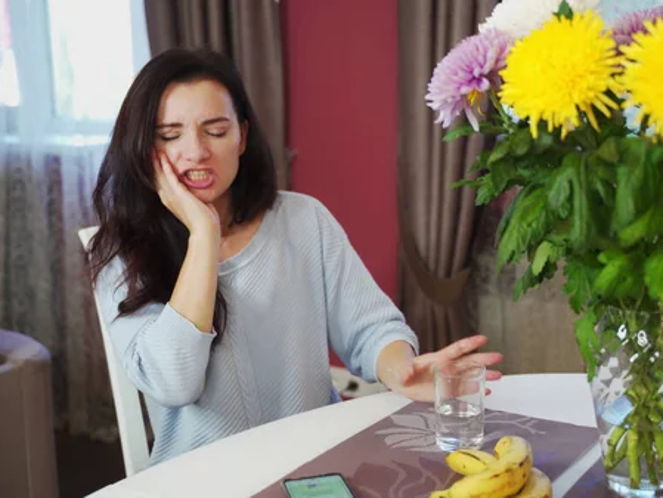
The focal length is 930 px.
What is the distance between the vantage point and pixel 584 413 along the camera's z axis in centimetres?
143

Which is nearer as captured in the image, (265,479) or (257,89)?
(265,479)

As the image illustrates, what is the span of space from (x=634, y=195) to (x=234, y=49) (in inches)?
90.6

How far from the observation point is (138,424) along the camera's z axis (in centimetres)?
163

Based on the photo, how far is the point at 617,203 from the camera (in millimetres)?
927

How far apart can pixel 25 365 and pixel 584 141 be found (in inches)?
64.7

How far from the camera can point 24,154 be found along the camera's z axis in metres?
3.30

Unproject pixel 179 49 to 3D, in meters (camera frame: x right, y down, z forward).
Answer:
(-0.30, -0.39, 1.82)

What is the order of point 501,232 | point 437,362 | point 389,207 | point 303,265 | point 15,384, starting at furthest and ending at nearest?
point 389,207 → point 15,384 → point 303,265 → point 437,362 → point 501,232

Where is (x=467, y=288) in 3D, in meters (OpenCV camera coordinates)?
(0.41, 0.12, 2.81)

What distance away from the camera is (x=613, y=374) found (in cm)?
109

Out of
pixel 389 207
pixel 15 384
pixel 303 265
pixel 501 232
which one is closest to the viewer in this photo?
pixel 501 232

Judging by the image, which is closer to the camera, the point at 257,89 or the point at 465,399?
the point at 465,399

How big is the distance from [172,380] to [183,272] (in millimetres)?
187

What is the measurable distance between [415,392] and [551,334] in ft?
4.20

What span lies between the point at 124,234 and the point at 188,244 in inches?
4.8

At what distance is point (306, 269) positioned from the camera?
6.16 ft

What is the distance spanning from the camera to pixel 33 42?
10.5 ft

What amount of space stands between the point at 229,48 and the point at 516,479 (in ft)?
7.49

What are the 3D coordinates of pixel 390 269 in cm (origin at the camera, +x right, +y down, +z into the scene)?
(19, 7, 299)

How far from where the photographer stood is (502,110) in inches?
41.1

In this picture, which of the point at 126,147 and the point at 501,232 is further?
the point at 126,147

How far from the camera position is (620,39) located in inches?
39.3
